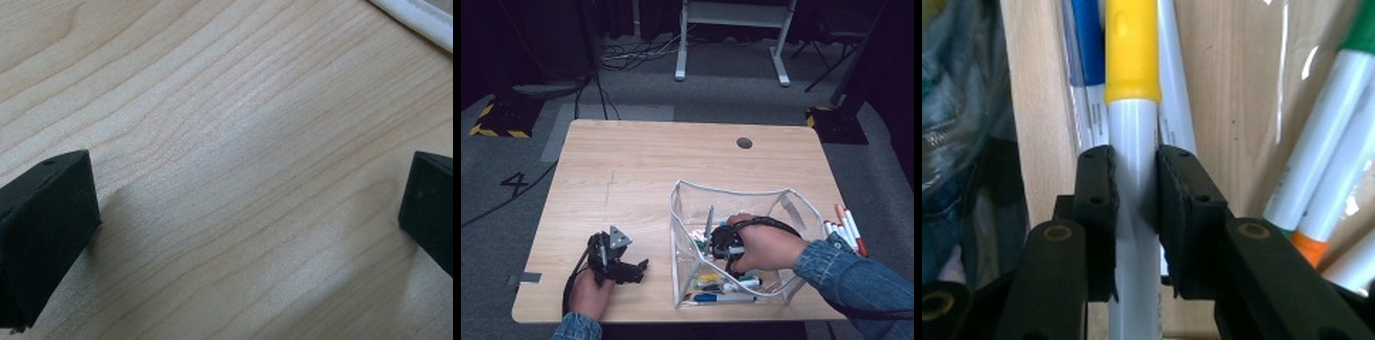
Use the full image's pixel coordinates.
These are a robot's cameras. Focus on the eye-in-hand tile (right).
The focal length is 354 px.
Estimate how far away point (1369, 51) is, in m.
0.14
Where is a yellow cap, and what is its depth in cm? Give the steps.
Location: (1134, 44)
Edge pixels: (1106, 30), (1156, 29)
Size in pixels = √((1156 - 1106)² + (30 - 29)²) = 50 px
Physical size ≈ 1.6 cm
Depth = focal length · physical size / size in pixels = 354 · 1.6 / 50 = 11.3 cm
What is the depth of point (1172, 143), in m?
0.16
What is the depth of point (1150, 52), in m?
0.11
